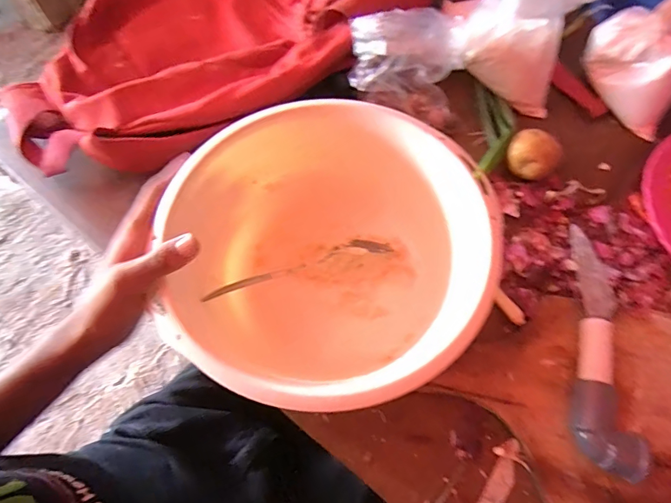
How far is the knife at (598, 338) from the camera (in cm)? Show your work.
Edges: (571, 224), (628, 483)
Actual size parallel to the image plane ≈ 21.1 cm
Apparent size = √((628 - 571)² + (483 - 224)²) = 265 px
Focal length ≈ 420 px
Depth = focal length · actual size / apparent size = 420 · 21.1 / 265 = 33.4 cm
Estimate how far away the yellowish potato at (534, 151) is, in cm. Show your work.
Edges: (506, 155), (562, 155)
Actual size parallel to the image plane ≈ 5.7 cm
Apparent size = 562 - 506 = 56 px
Depth = focal length · actual size / apparent size = 420 · 5.7 / 56 = 42.8 cm
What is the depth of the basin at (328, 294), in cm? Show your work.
Edges: (151, 237), (503, 237)
Actual size parallel to the image plane ≈ 29.4 cm
Apparent size = 503 - 151 = 352 px
Depth = focal length · actual size / apparent size = 420 · 29.4 / 352 = 35.1 cm
